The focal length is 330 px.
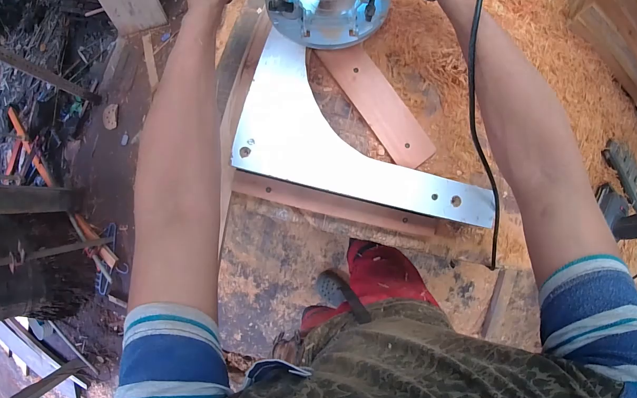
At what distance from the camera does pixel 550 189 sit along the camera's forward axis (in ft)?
0.75

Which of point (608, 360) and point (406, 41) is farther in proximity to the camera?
point (406, 41)

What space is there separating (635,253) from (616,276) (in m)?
0.55

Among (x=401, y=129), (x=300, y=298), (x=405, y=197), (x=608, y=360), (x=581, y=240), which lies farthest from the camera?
(x=300, y=298)

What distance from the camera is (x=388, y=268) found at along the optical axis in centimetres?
68.0

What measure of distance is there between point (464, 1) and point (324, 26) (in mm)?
181

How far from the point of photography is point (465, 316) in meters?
1.33

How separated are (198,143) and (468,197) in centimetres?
33.5

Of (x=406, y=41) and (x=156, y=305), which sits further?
(x=406, y=41)

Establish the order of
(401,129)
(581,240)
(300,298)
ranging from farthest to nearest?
(300,298) → (401,129) → (581,240)

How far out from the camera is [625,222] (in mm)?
364

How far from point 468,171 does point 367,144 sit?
0.16 m

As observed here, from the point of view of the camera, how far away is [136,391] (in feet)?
0.55

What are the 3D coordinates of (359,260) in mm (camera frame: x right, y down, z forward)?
(97, 147, 764)

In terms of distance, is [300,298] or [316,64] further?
[300,298]

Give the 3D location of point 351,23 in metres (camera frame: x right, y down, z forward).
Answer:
(0.038, -0.228, 0.378)

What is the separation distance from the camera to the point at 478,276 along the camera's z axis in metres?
1.33

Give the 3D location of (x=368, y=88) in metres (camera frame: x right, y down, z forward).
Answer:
(0.071, -0.160, 0.448)

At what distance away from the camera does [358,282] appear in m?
0.71

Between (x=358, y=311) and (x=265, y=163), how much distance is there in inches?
13.16

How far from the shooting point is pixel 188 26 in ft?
0.94

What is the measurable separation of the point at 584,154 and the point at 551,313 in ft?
1.37

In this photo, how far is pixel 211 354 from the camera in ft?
0.70
